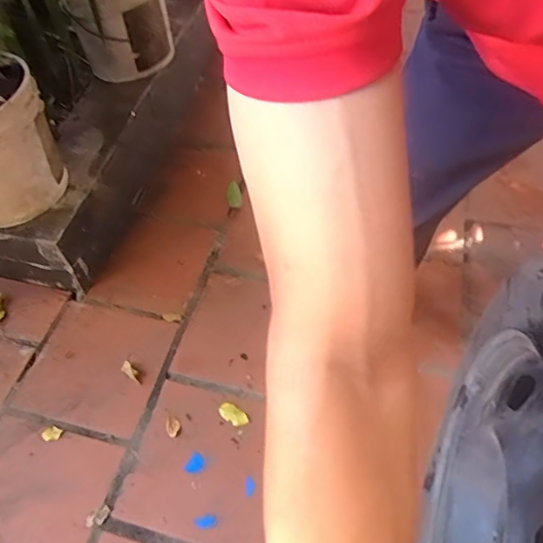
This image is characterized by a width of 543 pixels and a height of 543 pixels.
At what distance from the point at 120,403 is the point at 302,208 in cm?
97.0

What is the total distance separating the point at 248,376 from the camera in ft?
3.665

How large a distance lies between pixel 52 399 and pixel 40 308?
270 mm

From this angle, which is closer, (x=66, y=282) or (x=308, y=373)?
(x=308, y=373)

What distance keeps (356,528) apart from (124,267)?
1.188 meters

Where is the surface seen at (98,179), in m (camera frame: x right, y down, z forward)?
(-0.447, -0.238, 1.290)

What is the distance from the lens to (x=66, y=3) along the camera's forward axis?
145.8cm

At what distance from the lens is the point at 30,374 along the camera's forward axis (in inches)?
44.14

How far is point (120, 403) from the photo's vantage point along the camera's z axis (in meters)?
1.075

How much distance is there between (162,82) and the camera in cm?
162.1

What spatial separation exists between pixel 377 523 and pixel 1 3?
3.818ft

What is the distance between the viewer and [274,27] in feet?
0.640

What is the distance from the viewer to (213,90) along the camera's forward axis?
1944 millimetres

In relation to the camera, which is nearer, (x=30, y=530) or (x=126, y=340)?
(x=30, y=530)

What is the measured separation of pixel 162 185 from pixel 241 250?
1.383 feet

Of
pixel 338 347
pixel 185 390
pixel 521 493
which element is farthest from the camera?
pixel 185 390

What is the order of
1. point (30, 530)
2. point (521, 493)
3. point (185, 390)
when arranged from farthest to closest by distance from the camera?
1. point (185, 390)
2. point (30, 530)
3. point (521, 493)

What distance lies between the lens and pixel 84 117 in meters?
1.442

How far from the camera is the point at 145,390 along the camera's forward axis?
3.599ft

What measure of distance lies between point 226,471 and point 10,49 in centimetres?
101.2

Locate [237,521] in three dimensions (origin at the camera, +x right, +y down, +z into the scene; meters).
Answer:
(-0.064, 0.462, 0.929)

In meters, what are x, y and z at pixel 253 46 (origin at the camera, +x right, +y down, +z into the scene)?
(-0.008, -0.088, 0.202)
